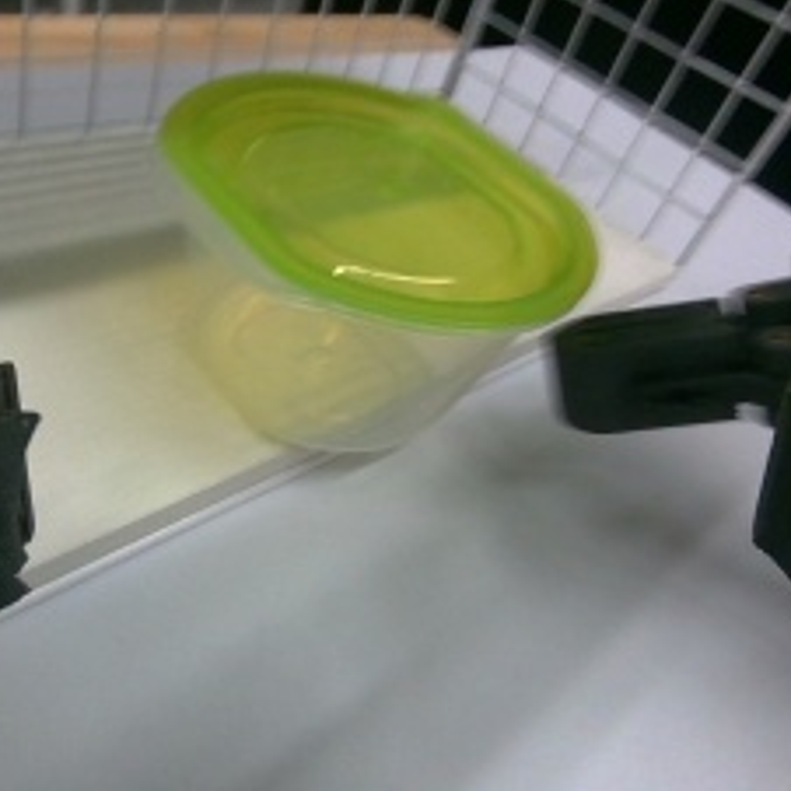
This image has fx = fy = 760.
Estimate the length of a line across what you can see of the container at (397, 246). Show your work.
Real size ≈ 10.3 cm
Edge pixels: (192, 350), (474, 125)
Apparent size = √((474 - 192)² + (350 - 125)²) = 361 px
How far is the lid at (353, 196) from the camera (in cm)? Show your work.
Real size ≈ 10.2 cm
Edge pixels: (170, 158), (591, 247)
Apparent size = √((591 - 170)² + (247 - 158)²) = 430 px
Distance = focal length × real size / apparent size = 760 × 10.2 / 430 = 18.0 cm
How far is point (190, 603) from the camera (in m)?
0.17
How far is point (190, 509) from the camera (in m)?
0.18
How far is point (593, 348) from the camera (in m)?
0.17
